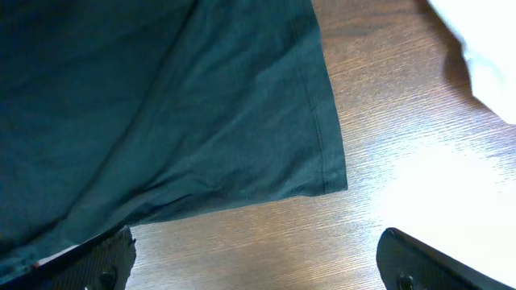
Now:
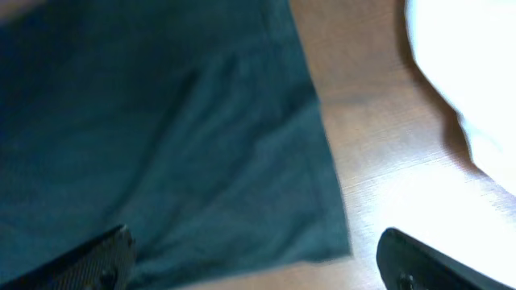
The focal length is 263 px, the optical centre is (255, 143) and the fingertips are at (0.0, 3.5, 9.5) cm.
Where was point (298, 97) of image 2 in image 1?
[299, 28]
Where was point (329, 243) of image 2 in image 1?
[326, 178]
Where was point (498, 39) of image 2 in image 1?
out of view
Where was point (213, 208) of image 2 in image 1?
[214, 142]
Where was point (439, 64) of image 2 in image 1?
out of view
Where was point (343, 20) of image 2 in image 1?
out of view
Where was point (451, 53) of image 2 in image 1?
out of view
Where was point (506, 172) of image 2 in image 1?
[507, 103]
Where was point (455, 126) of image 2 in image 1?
[459, 57]
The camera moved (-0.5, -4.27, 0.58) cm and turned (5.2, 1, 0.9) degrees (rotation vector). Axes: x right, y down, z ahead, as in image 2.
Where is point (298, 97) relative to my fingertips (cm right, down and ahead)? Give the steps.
Same point in image 1: (299, 28)
Lens distortion: small
With the camera's turn undone = (299, 28) rotated by (-5.2, -1, -0.9) degrees = (291, 55)
Disparity in y = 55 - 97 = -42 px
Pixels from centre = 55 - 143 = -88 px
Depth = (focal length × move down - pixels from centre × move ahead) / disparity = (263 × (-4.27) - (-88) × 0.58) / (-42) = (-1123.01 - (-51.04)) / (-42) = -1071.97 / (-42) = 25.5 cm
Right of the camera = (x - centre x) × depth / focal length = (298 - 255) × 25.5 / 263 = 4.2 cm
Down from the camera = (y - centre y) × depth / focal length = (97 - 143) × 25.5 / 263 = -4.5 cm
From the fingertips = (right, down, depth) - fingertips = (4.2, -4.5, 25.5) - (0.0, 3.5, 9.5) = (4.2, -8.0, 16.0) cm
Between the fingers? no
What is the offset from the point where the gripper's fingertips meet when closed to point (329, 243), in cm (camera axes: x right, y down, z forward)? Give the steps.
Same point in image 1: (326, 178)
Lens distortion: small
With the camera's turn undone = (326, 178) rotated by (-5.2, -1, -0.9) degrees = (323, 201)
Disparity in y = 201 - 243 = -42 px
Pixels from centre = 201 - 143 = 58 px
Depth = (focal length × move down - pixels from centre × move ahead) / disparity = (263 × (-4.27) - 58 × 0.58) / (-42) = (-1123.01 - 33.64) / (-42) = -1156.65 / (-42) = 27.5 cm
Right of the camera = (x - centre x) × depth / focal length = (329 - 255) × 27.5 / 263 = 7.7 cm
Down from the camera = (y - centre y) × depth / focal length = (243 - 143) × 27.5 / 263 = 10.5 cm
From the fingertips = (right, down, depth) - fingertips = (7.7, 10.5, 27.5) - (0.0, 3.5, 9.5) = (7.7, 7.0, 18.0) cm
Between the fingers? no
